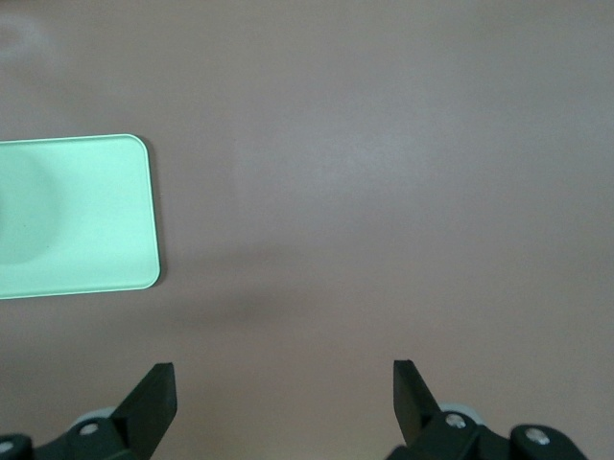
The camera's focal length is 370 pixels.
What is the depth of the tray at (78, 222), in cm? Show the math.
Actual size ≈ 26.5 cm
Edge pixels: (71, 138), (80, 292)
Size in pixels = √((80 - 71)² + (292 - 138)²) = 154 px
Distance from the camera = focal length × actual size / size in pixels = 370 × 26.5 / 154 = 63.7 cm
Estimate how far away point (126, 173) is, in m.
0.629
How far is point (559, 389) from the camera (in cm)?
69.5
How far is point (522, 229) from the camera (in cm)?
66.3
